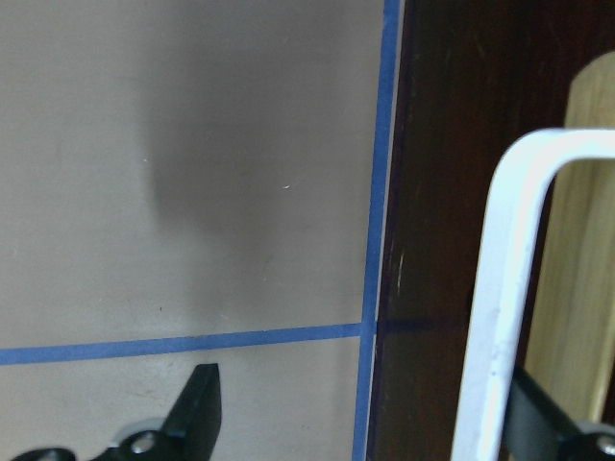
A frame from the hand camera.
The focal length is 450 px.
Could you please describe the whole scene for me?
A grey surface with a soft shadow fills the left side, crossed by blue lines that meet at a corner. On the right, a white curved handle stands out against a dark brown surface and a pale wood-like piece. Black gripper parts with metal fasteners are visible along the bottom edge.
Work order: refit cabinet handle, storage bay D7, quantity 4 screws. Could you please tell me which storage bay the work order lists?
Bay D7
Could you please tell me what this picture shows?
It shows a close view of a white curved handle in front of dark brown and pale wood-like surfaces, next to a grey surface marked with blue lines, with black gripper parts at the bottom edge.
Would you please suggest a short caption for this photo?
White handle beside a blue-lined grey surface
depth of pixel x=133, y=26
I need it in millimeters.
231 mm
